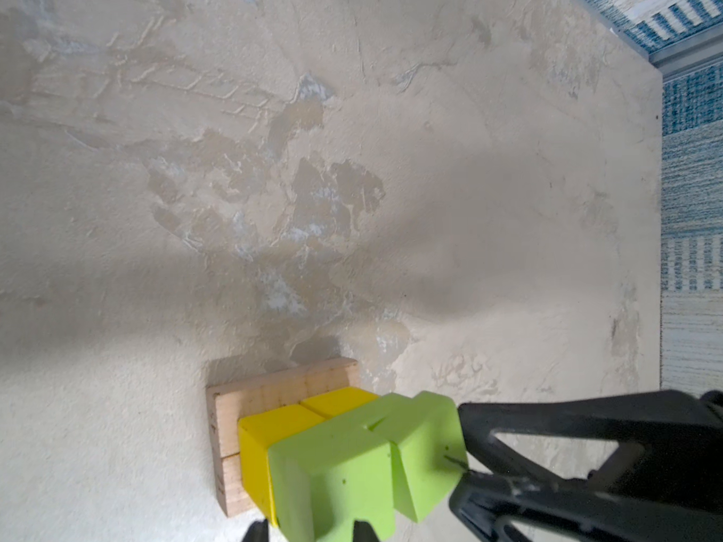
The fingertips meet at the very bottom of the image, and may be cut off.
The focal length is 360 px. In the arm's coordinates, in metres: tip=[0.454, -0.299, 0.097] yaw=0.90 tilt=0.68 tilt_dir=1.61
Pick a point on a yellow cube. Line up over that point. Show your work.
Yellow cube: pixel (340, 401)
Where the gripper would land: (283, 486)
Error right in the image ~ 0.047 m
Error up in the image ~ 0.008 m
Image right, in the arm's axes = (cos(yaw), sin(yaw)) = (cos(0.90), sin(0.90)) = (0.622, 0.783)
Image up, in the arm's axes = (-sin(yaw), cos(yaw)) = (-0.783, 0.622)
Move = error right * image right + error up * image up = 0.047 * (0.622, 0.783) + 0.008 * (-0.783, 0.622) = (0.023, 0.042) m
New position = tip + move = (0.454, -0.299) + (0.023, 0.042) = (0.477, -0.257) m
Distance to move = sqrt(0.023**2 + 0.042**2) = 0.048 m
Lined up before moving (within 0.02 m)? 0.048 >= 0.02, so no
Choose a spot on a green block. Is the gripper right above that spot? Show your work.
Green block: pixel (422, 431)
Where the gripper would land: (283, 486)
Error right in the image ~ 0.047 m
Error up in the image ~ 0.009 m
Image right, in the arm's axes = (cos(yaw), sin(yaw)) = (cos(0.90), sin(0.90)) = (0.622, 0.783)
Image up, in the arm's axes = (-sin(yaw), cos(yaw)) = (-0.783, 0.622)
Move = error right * image right + error up * image up = 0.047 * (0.622, 0.783) + 0.009 * (-0.783, 0.622) = (0.022, 0.042) m
New position = tip + move = (0.454, -0.299) + (0.022, 0.042) = (0.476, -0.257) m
Distance to move = sqrt(0.022**2 + 0.042**2) = 0.047 m
Lined up (within 0.02 m)? 0.047 >= 0.02, so no
